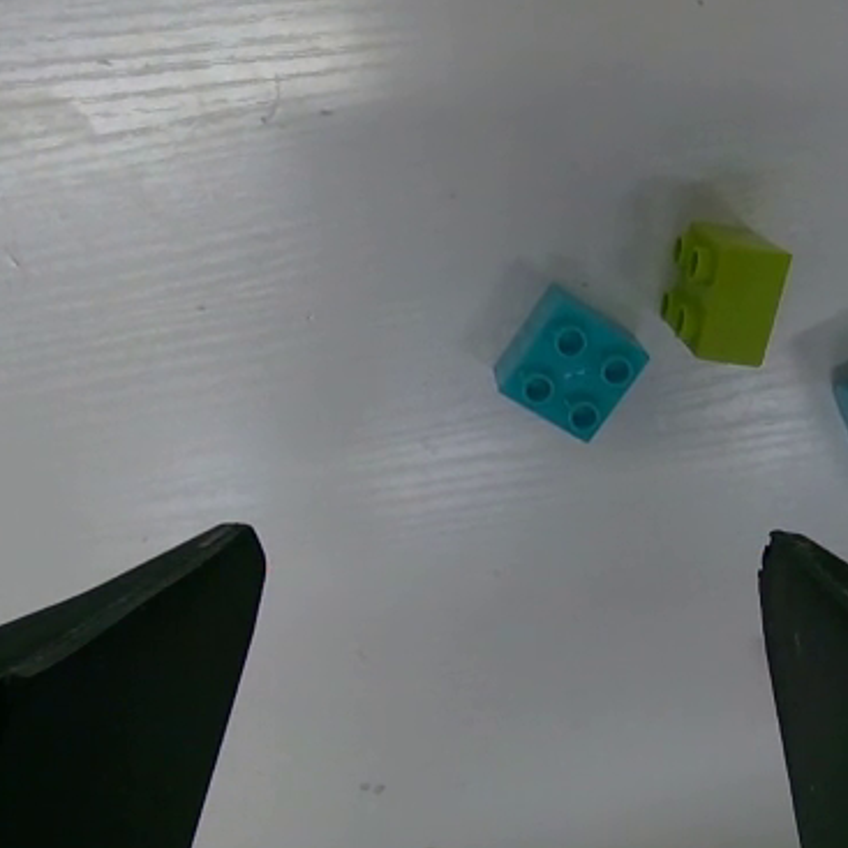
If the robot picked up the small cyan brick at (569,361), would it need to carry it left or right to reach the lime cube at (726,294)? right
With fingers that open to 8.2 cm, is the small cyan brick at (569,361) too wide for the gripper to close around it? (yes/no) no
